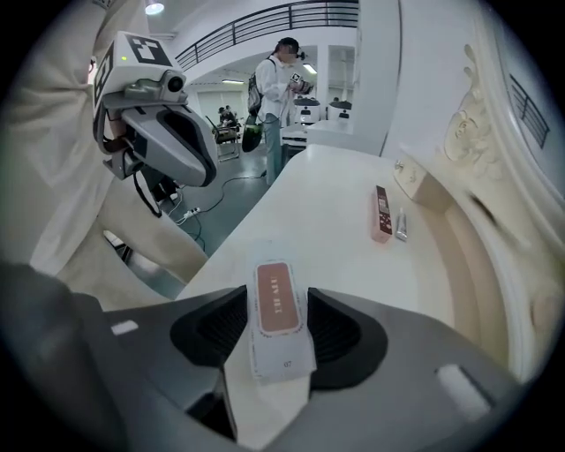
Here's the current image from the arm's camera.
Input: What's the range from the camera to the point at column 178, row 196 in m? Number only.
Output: 1.669
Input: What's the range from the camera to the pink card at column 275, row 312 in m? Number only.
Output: 0.096
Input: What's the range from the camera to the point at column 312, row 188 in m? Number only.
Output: 0.251
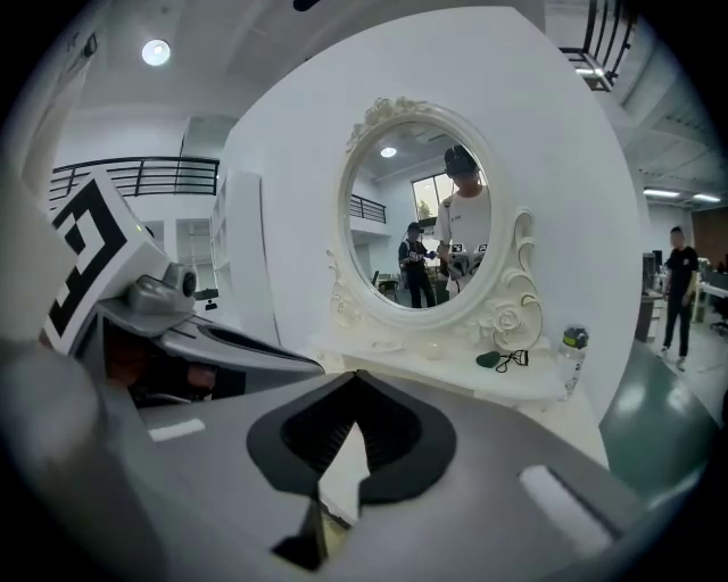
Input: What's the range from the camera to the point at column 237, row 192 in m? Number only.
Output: 0.930
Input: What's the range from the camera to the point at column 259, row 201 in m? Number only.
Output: 1.059
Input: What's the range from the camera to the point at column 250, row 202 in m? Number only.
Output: 1.010
